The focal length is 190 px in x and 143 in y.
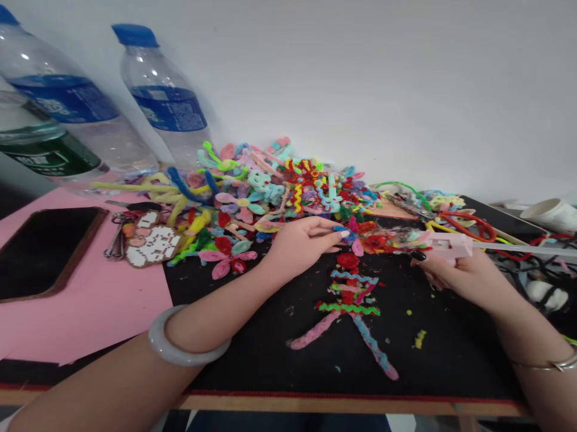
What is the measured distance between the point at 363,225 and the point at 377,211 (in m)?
0.107

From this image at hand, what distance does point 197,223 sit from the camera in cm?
27.3

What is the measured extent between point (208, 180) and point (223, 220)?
7.2 centimetres

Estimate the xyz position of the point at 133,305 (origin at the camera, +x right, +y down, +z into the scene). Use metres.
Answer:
(-0.164, 0.128, 0.231)

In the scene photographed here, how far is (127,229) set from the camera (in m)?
0.280

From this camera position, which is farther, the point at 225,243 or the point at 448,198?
the point at 448,198

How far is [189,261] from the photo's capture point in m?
0.266

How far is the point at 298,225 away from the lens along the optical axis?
0.230m

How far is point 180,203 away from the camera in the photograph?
0.911ft

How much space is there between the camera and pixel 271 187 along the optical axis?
281 mm

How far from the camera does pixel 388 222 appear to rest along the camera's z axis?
32.3 cm

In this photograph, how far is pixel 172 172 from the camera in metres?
0.234

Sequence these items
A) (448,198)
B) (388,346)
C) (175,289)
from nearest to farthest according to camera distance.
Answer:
(388,346)
(175,289)
(448,198)

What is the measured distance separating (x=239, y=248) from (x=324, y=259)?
0.390 feet

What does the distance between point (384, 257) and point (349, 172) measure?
20.8cm

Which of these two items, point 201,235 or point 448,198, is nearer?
point 201,235

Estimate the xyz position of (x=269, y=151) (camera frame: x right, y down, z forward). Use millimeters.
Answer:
(-28, -135, 304)

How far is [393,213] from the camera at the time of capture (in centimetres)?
34.1

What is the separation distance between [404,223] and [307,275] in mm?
220

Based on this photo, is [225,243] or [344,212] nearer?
[225,243]

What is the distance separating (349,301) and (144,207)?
1.147 feet

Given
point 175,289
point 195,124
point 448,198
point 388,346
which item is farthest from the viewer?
point 448,198

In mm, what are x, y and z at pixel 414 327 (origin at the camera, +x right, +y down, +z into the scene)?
(152, 180, 208)
